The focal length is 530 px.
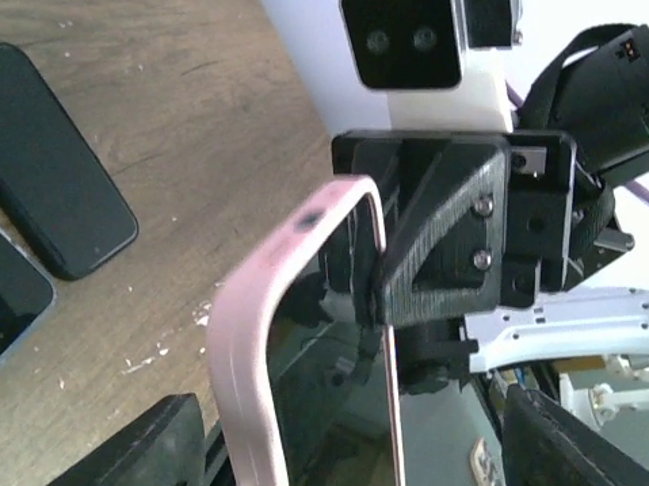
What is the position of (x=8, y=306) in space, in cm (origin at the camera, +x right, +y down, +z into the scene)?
(-17.3, 3.5, 29.9)

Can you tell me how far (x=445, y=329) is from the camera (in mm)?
483

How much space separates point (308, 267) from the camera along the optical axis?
0.109m

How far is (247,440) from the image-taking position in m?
0.100

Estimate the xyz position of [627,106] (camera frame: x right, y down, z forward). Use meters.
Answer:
(0.141, -0.064, 0.237)

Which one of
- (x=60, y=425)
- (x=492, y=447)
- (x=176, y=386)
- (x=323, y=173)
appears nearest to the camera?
(x=60, y=425)

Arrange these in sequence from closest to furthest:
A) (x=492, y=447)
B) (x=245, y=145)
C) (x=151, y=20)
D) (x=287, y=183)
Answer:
(x=151, y=20) → (x=245, y=145) → (x=287, y=183) → (x=492, y=447)

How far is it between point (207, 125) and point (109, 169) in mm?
138

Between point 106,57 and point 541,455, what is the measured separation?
448 millimetres

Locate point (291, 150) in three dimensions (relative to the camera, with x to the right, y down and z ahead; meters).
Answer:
(-0.038, -0.110, 0.635)

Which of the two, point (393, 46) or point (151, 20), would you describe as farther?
point (151, 20)

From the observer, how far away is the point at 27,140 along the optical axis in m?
0.338

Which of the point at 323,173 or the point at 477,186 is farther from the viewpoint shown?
the point at 323,173

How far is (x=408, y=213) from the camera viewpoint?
0.550ft

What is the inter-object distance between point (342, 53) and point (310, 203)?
2.148ft

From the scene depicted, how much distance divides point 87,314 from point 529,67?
1.907 ft

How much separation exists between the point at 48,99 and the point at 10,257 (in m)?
0.117

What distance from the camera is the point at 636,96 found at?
23.4 cm

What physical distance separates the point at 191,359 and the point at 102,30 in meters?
0.275

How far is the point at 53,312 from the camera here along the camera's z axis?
1.087ft

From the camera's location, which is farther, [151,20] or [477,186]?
[151,20]

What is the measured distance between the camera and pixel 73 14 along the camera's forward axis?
0.415 meters

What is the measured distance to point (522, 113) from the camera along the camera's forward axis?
26.7 cm
